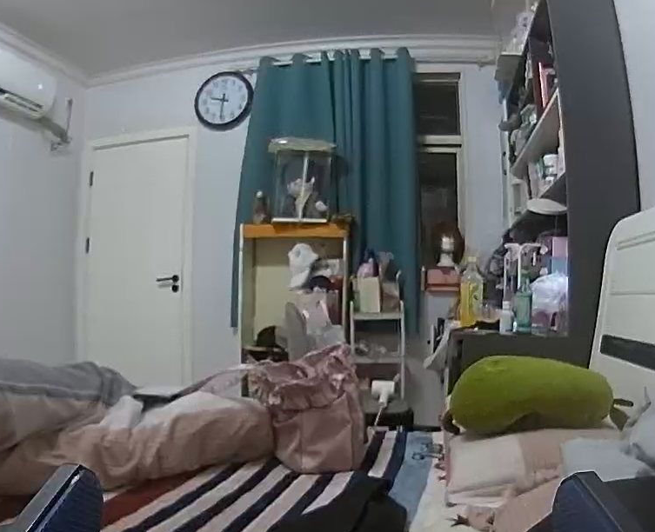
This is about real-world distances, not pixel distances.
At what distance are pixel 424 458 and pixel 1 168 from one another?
309.9 cm

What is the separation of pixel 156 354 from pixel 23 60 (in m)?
2.194

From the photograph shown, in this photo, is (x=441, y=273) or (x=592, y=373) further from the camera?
(x=441, y=273)

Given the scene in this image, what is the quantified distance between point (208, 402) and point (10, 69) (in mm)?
2819

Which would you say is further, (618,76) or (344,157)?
(344,157)

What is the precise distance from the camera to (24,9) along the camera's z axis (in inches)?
103.85

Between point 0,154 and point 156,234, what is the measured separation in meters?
1.231

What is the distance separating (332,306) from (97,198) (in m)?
1.985

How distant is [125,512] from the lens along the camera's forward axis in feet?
2.726

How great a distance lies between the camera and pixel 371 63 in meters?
3.289

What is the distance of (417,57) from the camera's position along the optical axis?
3309 mm

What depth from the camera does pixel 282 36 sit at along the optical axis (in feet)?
11.023

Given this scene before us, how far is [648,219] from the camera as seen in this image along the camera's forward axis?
46.00 inches

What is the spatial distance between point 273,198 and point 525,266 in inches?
63.66

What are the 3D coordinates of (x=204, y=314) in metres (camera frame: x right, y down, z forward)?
(-0.805, 0.310, 3.441)

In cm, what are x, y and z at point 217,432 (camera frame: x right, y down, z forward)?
(-24.5, 36.4, 112.2)

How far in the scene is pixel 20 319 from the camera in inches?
122.06

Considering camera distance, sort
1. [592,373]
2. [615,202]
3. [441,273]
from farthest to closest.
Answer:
[441,273] > [615,202] > [592,373]

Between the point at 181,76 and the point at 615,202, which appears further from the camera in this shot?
the point at 181,76

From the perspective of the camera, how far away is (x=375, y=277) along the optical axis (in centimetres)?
306.6

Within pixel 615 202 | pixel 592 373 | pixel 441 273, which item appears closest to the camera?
pixel 592 373

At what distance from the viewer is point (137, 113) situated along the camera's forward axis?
3.678 metres

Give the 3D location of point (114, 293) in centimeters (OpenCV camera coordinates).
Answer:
(-151.3, 17.4, 358.8)
